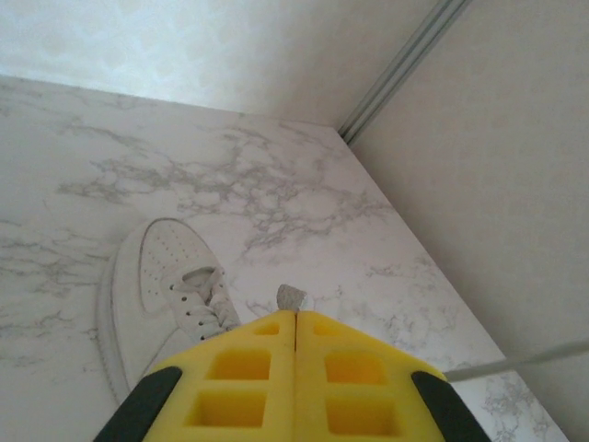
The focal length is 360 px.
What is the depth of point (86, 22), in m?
0.393
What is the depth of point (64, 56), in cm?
41.1
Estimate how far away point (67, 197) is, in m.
0.344
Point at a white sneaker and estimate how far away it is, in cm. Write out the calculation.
Pixel: (164, 301)
Edge pixels: (98, 335), (216, 258)
Size in pixels = sqrt((216 - 98)^2 + (335 - 258)^2) = 141 px
Actual size: about 10.7 cm
Distance from the camera = focal length * actual size / size in pixels = 360 * 10.7 / 141 = 27.3 cm
